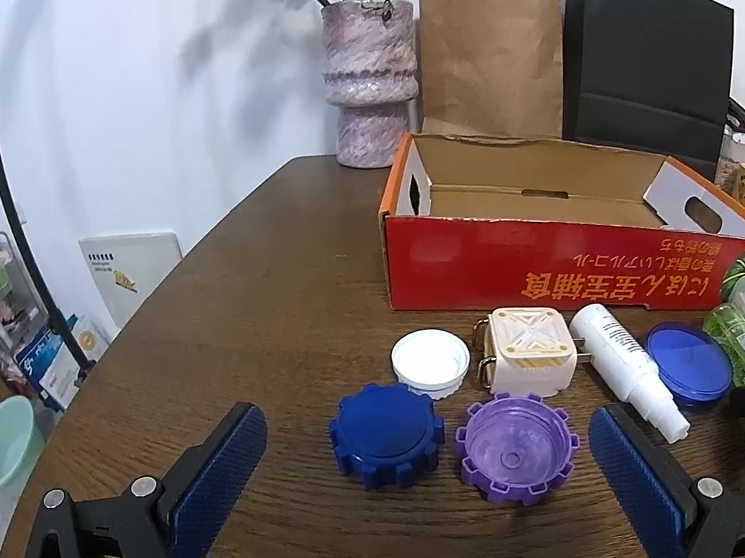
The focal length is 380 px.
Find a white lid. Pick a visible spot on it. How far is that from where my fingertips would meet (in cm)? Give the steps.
Where the fingertips would meet: pixel (425, 392), depth ≈ 13.1 cm
White lid: pixel (430, 360), depth ≈ 19.8 cm
Forward = object depth - fingertip depth = 19.8 - 13.1 = 6.7 cm
Right of the fingertips ≈ 0.2 cm
Down from the fingertips ≈ 0.1 cm
Total distance = √(forward² + right² + down²) = √(6.7² + 0.2² + 0.1²) = 6.7 cm
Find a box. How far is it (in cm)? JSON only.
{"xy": [485, 223], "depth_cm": 21.2}
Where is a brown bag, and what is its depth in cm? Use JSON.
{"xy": [492, 49], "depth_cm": 44.3}
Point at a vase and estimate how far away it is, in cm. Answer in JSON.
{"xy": [371, 83], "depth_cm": 42.6}
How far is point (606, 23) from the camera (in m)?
0.363
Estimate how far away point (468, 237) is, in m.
0.218
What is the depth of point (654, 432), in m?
0.170
